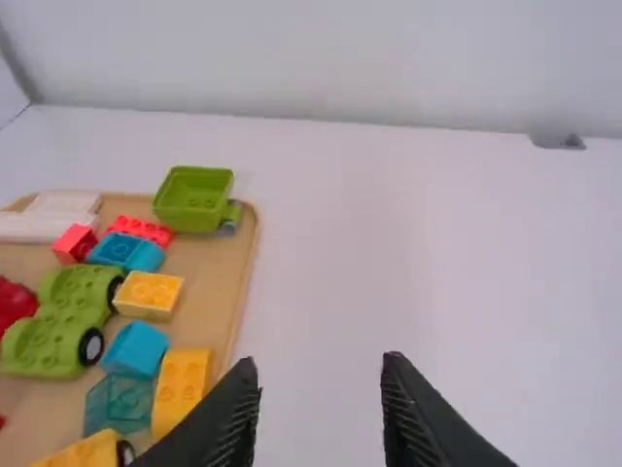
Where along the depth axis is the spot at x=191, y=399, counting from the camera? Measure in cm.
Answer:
Somewhere near 25.3 cm.
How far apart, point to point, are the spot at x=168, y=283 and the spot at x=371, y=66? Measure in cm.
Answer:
Close to 37.2 cm.
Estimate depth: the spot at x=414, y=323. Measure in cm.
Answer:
31.8 cm.
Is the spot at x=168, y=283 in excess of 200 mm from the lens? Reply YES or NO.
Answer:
YES.
